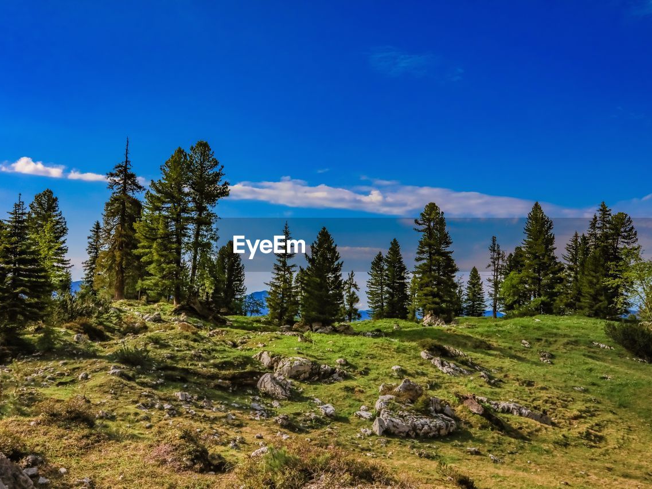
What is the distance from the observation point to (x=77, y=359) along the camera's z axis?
19671 millimetres

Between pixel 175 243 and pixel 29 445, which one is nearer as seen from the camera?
pixel 29 445

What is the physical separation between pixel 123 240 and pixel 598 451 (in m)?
44.3

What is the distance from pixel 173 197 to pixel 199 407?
28.2m

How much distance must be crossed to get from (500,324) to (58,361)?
43.4 meters

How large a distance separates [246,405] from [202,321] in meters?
19.1

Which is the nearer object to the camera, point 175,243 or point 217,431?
point 217,431

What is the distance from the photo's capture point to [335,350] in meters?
27.3

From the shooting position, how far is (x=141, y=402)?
15177 millimetres

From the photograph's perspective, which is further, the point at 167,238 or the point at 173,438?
the point at 167,238

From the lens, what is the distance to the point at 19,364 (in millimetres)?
18575

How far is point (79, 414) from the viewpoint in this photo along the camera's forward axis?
42.2 ft

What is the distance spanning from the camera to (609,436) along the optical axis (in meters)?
18.8

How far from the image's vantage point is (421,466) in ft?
42.4

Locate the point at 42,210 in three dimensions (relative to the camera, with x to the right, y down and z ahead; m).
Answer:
(-39.45, -4.67, 54.24)

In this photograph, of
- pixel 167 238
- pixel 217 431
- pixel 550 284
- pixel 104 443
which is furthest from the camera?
pixel 550 284

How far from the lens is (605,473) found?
47.6ft

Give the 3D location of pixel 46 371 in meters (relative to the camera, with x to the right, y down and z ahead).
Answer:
(-12.87, 5.85, 17.98)

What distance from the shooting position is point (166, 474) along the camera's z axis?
10.1m

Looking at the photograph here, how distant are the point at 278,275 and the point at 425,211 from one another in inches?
837

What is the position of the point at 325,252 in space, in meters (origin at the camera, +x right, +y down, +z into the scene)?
(-0.08, 0.94, 44.84)

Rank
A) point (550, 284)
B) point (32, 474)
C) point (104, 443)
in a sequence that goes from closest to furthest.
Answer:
point (32, 474) → point (104, 443) → point (550, 284)

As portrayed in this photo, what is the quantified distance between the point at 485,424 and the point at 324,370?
28.1 ft
